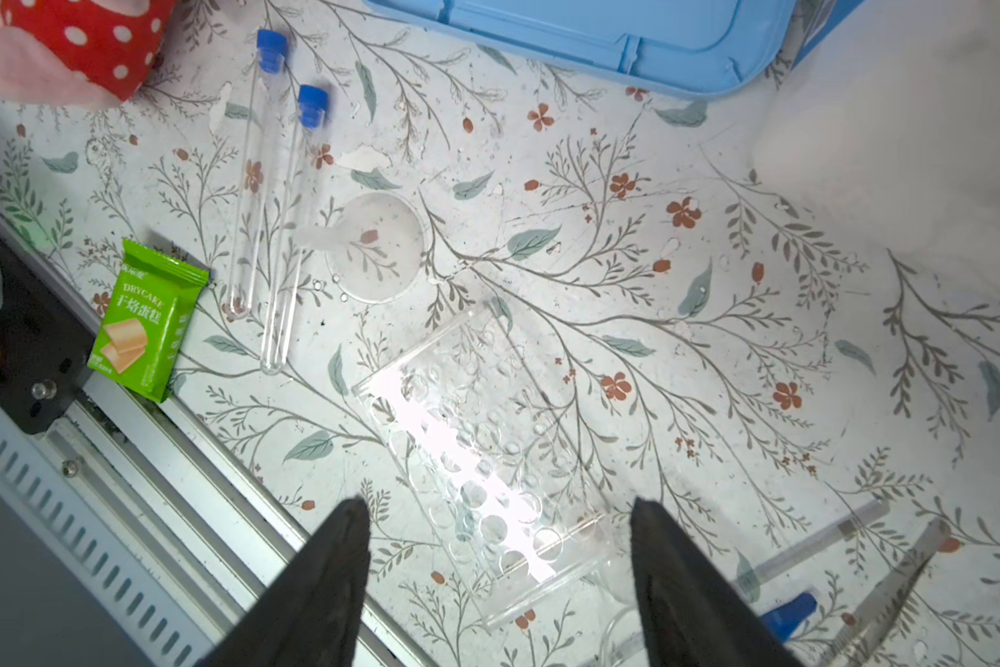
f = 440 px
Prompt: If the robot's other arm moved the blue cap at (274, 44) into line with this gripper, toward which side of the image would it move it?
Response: right

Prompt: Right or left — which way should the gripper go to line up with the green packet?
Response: left

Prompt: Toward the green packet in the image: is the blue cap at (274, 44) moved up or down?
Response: down

